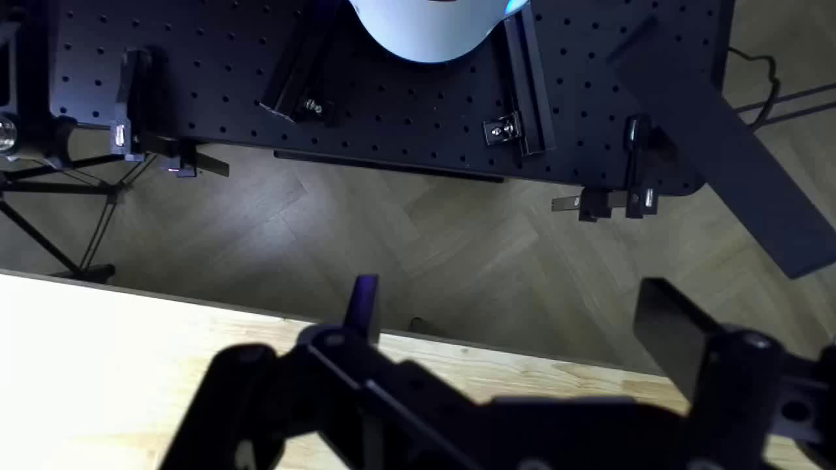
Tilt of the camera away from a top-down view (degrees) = 5
